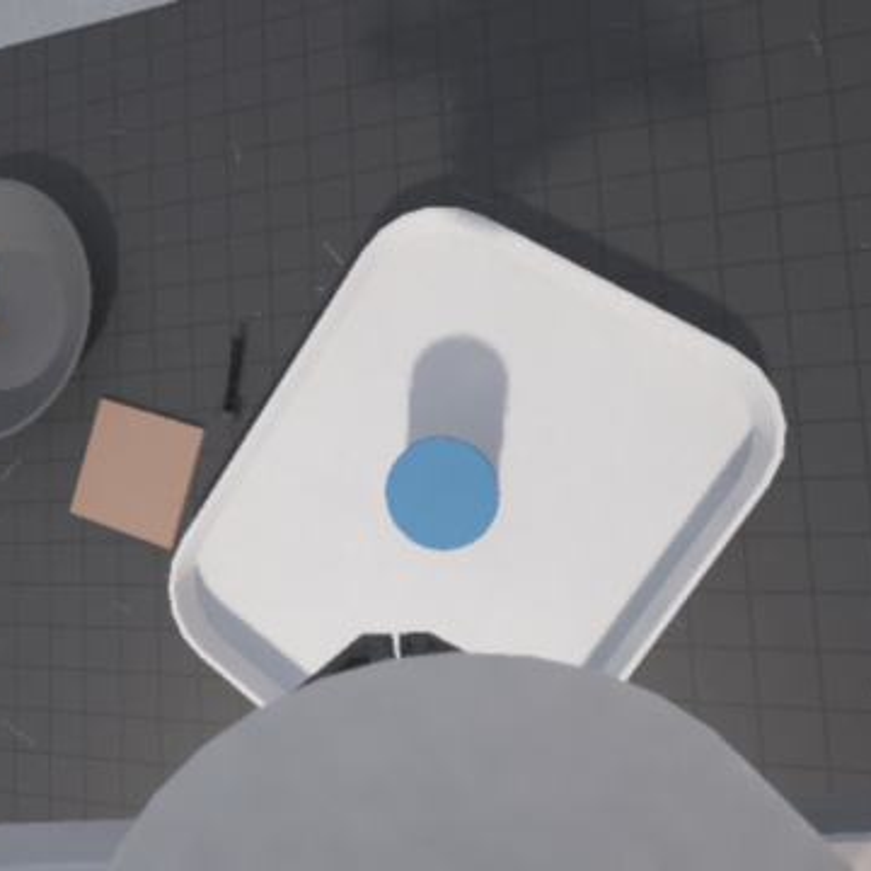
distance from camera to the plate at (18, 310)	0.309 m
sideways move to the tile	left 0.120 m
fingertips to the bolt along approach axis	0.165 m
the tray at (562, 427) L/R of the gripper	right
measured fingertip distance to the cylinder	0.093 m
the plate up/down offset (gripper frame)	up 0.088 m
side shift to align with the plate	left 0.198 m
